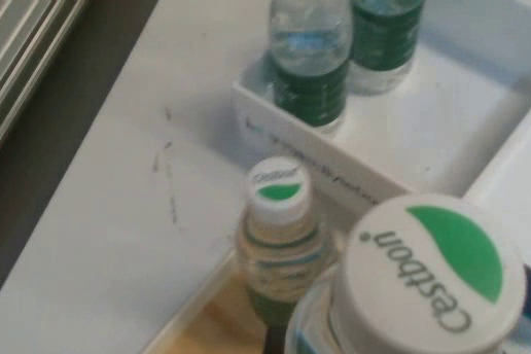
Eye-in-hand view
true width of the cap at (x=279, y=185): 3 cm
farthest of the bottle at (x=309, y=30) and the cap at (x=279, y=185): the bottle
